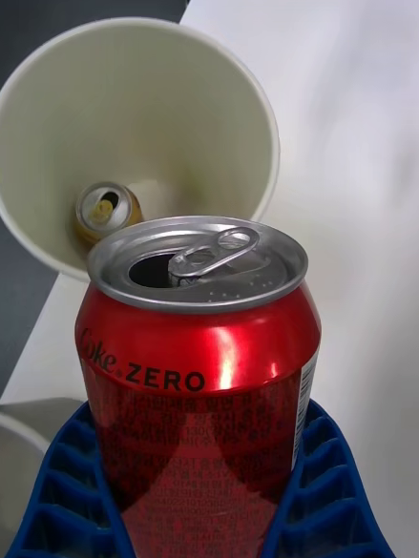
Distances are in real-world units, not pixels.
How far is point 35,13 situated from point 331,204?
1585 millimetres

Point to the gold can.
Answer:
(106, 212)

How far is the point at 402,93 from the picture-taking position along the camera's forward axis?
1.894 feet

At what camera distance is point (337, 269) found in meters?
0.51

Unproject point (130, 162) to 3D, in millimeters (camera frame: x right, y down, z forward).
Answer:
(-95, -140, 446)

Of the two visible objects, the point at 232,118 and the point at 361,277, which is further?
the point at 361,277

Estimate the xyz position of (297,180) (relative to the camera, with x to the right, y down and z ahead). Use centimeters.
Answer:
(12.4, -13.9, 53.2)

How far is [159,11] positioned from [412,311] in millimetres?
1564

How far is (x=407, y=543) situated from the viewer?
1.480ft

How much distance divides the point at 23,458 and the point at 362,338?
44.0cm

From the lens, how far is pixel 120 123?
15.14 inches

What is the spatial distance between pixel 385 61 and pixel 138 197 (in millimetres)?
449

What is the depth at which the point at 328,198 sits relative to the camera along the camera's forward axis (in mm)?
531

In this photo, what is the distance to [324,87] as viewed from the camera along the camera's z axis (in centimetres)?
56.7

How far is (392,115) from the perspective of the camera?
22.35 inches

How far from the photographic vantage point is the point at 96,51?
30.5 cm

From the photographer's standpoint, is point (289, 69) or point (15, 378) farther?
point (289, 69)

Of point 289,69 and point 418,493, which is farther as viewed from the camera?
point 289,69
